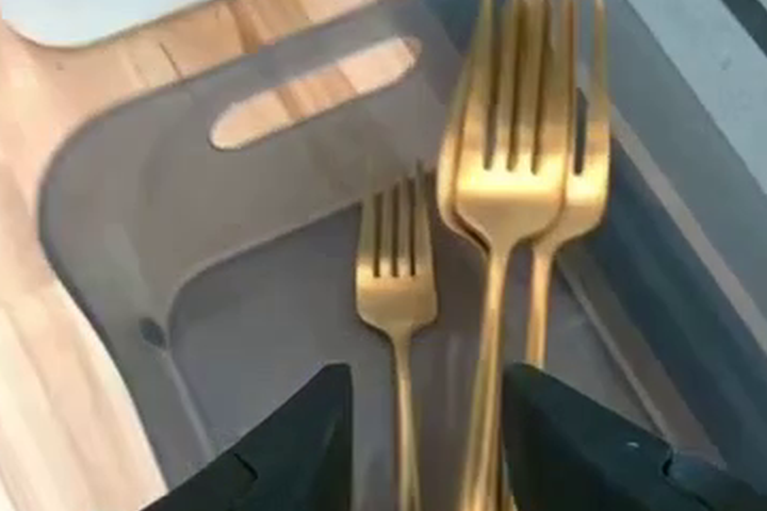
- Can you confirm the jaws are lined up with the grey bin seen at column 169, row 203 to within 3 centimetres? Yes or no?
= no
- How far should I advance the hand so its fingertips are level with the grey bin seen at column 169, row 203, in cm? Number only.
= 12
